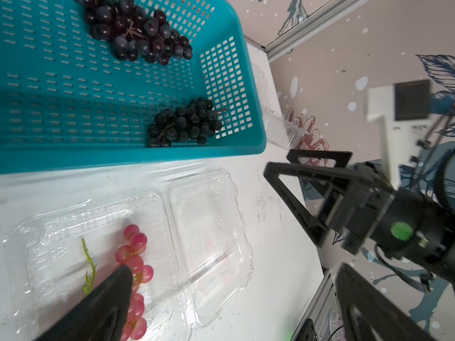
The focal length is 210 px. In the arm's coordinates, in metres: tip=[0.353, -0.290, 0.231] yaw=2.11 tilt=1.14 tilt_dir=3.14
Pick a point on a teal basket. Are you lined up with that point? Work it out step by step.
Teal basket: at (43, 104)
Going straight down, the gripper lands at: (85, 264)
Gap right in the picture ≈ -0.079 m
Gap up in the picture ≈ 0.148 m
Picture right, in the arm's axes = (cos(yaw), sin(yaw)) = (cos(2.11), sin(2.11)) = (-0.513, 0.858)
Picture up, in the arm's axes = (-sin(yaw), cos(yaw)) = (-0.858, -0.513)
Move = gap right * picture right + gap up * picture up = -0.079 * (-0.513, 0.858) + 0.148 * (-0.858, -0.513) = (-0.086, -0.144) m
New position = tip + move = (0.353, -0.290) + (-0.086, -0.144) = (0.267, -0.434) m
Distance to move = sqrt((-0.086)^2 + (-0.144)^2) = 0.168 m
Lined up (within 0.02 m)? 0.168 >= 0.02, so no
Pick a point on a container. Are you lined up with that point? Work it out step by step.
Container: at (198, 241)
Going straight down, the gripper lands at: (85, 264)
Gap right in the picture ≈ 0.151 m
Gap up in the picture ≈ 0.027 m
Picture right, in the arm's axes = (cos(yaw), sin(yaw)) = (cos(2.11), sin(2.11)) = (-0.513, 0.858)
Picture up, in the arm's axes = (-sin(yaw), cos(yaw)) = (-0.858, -0.513)
Move = gap right * picture right + gap up * picture up = 0.151 * (-0.513, 0.858) + 0.027 * (-0.858, -0.513) = (-0.101, 0.116) m
New position = tip + move = (0.353, -0.290) + (-0.101, 0.116) = (0.252, -0.174) m
Distance to move = sqrt((-0.101)^2 + 0.116^2) = 0.154 m
Lined up (within 0.02 m)? 0.154 >= 0.02, so no
